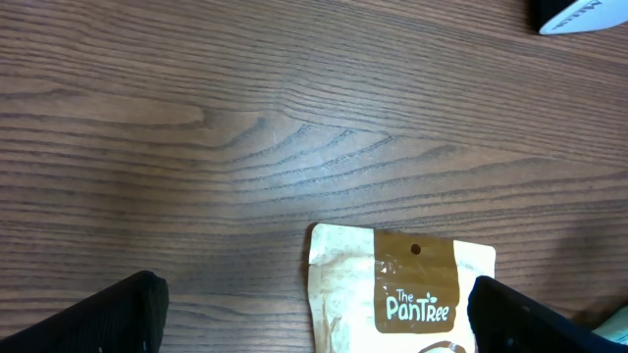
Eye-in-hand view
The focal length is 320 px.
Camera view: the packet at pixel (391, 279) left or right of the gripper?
Right
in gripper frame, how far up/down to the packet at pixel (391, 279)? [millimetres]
Down by 83 mm
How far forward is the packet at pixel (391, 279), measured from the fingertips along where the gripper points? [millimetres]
90 mm
